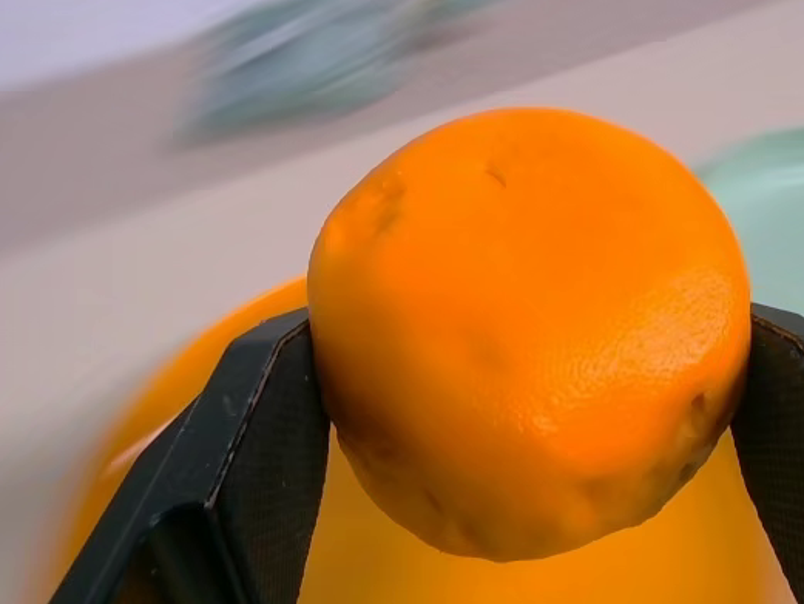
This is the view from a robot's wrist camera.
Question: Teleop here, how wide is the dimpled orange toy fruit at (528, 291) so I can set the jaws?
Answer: 6.1 centimeters

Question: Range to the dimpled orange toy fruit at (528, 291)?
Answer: 7.4 centimeters

